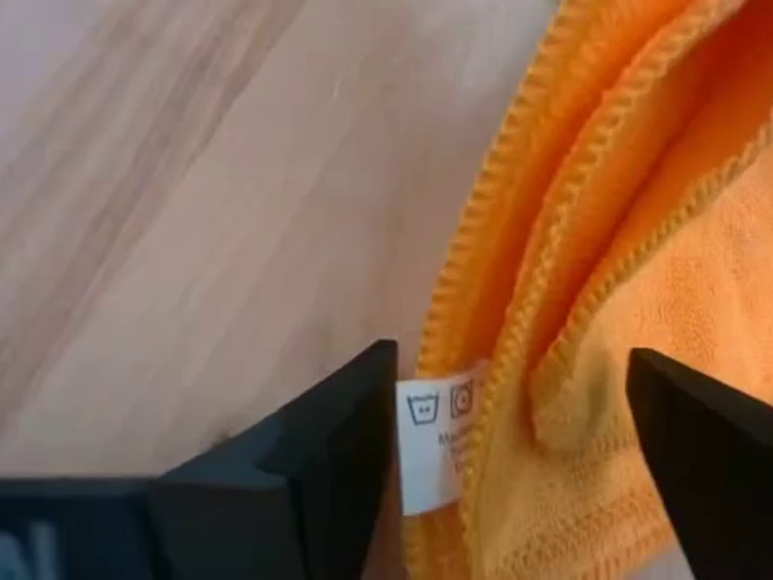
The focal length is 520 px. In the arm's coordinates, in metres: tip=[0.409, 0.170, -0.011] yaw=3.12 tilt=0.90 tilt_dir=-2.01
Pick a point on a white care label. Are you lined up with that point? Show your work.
White care label: pixel (438, 421)
Where the gripper would land if lowered straight down: (508, 379)
Error right in the picture ≈ -0.023 m
Error up in the picture ≈ -0.013 m
Picture right, in the arm's axes = (cos(yaw), sin(yaw)) = (cos(3.12), sin(3.12)) = (-1.000, 0.022)
Picture up, in the arm's axes = (-sin(yaw), cos(yaw)) = (-0.022, -1.000)
Move = error right × picture right + error up × picture up = -0.023 × (-1.000, 0.022) + (-0.013) × (-0.022, -1.000) = (0.023, 0.012) m
New position = tip + move = (0.409, 0.170) + (0.023, 0.012) = (0.432, 0.182) m
Distance to move = √(0.023² + 0.012²) = 0.026 m
Lined up (within 0.02 m)? 0.026 ≥ 0.02, so no
